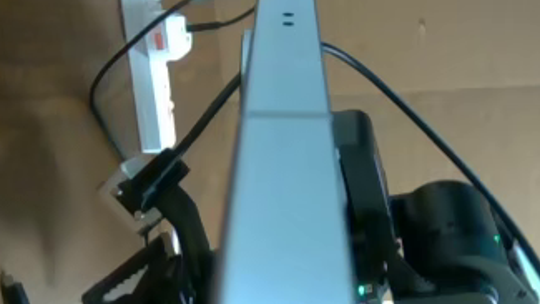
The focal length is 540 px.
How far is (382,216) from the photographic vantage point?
0.284m

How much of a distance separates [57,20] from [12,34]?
6.5 centimetres

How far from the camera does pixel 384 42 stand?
3.144 ft

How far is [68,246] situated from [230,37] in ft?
2.174

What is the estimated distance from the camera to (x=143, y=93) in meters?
0.580

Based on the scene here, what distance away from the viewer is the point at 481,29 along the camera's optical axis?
92.9cm

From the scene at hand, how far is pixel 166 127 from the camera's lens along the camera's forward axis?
0.618m

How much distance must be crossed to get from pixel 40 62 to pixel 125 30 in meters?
0.172

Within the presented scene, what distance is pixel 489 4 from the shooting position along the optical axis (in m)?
0.919

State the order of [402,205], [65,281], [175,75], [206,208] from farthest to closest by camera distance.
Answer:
[206,208] > [175,75] > [65,281] > [402,205]

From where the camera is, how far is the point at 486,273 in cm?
27.9

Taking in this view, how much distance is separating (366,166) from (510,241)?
118 millimetres

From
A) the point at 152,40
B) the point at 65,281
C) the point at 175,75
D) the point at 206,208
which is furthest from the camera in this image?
the point at 206,208

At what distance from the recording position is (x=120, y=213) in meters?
0.309

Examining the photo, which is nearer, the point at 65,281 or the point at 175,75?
the point at 65,281

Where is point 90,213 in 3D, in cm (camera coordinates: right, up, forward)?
(-15.8, -5.5, 47.5)

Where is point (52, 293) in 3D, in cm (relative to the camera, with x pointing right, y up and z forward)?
(-16.5, -10.7, 40.5)

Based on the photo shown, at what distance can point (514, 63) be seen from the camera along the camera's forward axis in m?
0.933

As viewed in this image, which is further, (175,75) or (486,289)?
(175,75)

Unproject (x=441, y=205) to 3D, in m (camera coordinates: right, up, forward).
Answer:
(0.099, -0.031, 0.309)

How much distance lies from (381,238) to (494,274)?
2.41 inches

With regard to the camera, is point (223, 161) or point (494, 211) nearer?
point (494, 211)
